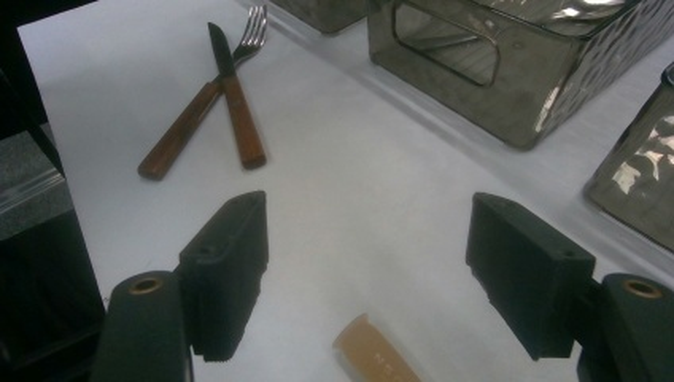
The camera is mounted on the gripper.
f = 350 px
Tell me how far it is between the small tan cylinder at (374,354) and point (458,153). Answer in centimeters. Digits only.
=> 13.6
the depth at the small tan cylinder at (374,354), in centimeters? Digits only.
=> 14.3
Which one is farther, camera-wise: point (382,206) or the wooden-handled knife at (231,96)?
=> wooden-handled knife at (231,96)
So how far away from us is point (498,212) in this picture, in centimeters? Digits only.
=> 8.5
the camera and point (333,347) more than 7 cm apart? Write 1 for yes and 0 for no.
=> 1
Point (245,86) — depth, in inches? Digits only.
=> 11.3
